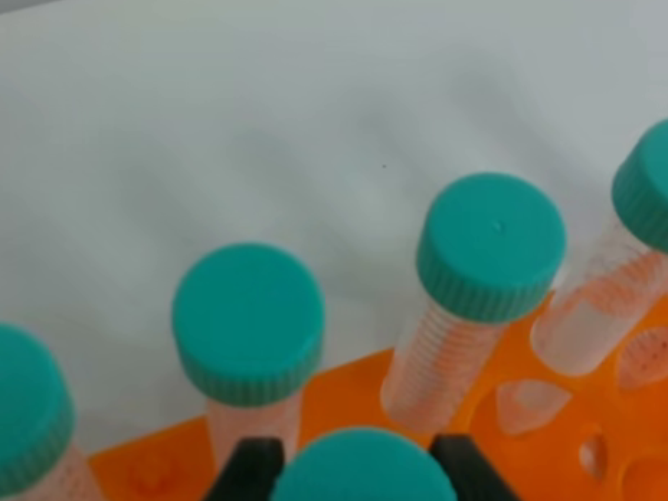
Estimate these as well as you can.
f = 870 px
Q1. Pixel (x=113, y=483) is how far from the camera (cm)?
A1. 16.7 cm

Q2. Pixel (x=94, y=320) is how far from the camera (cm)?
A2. 24.1 cm

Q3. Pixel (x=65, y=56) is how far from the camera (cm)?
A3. 29.5 cm

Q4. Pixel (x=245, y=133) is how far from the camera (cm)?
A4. 28.5 cm

